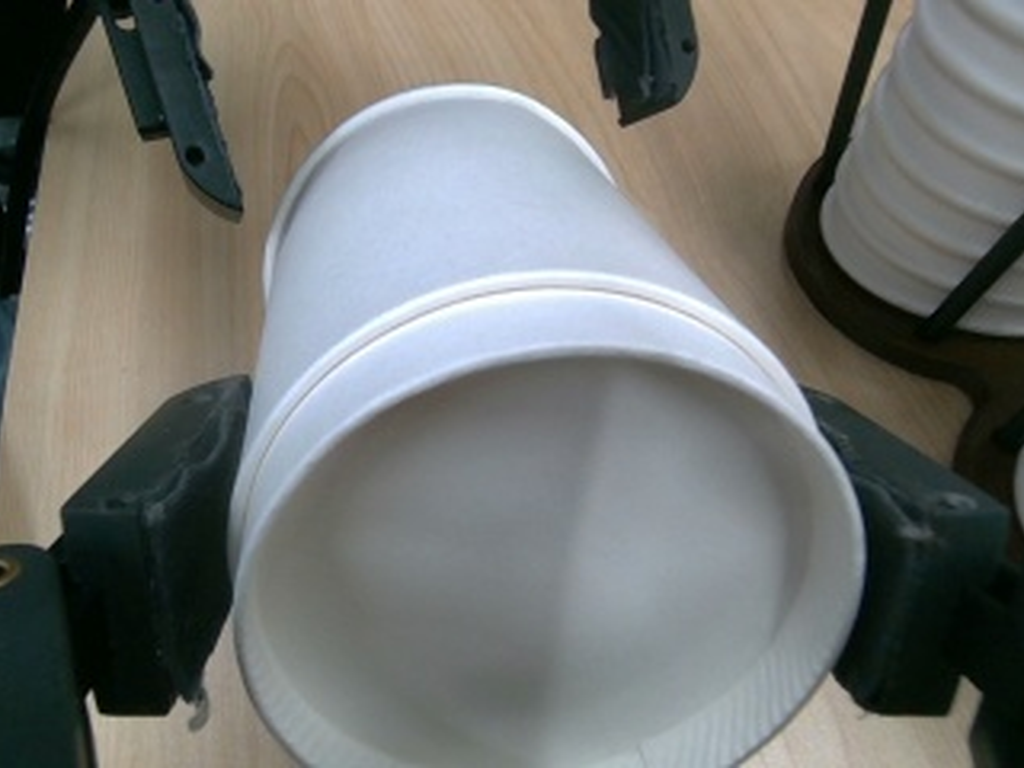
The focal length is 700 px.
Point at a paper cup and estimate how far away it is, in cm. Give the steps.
Position in the image: (548, 529)
Edges: (250, 428), (810, 423)
Span in the image = √((810 − 250)² + (428 − 423)²) = 560 px
Physical span ≈ 5.4 cm
Depth = focal length × physical span / span in the image = 700 × 5.4 / 560 = 6.8 cm
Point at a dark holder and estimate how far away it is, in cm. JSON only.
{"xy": [1019, 376], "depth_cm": 19.8}
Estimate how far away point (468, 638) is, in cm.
7.7
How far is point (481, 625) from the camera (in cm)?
7.7
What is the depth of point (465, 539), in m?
0.07
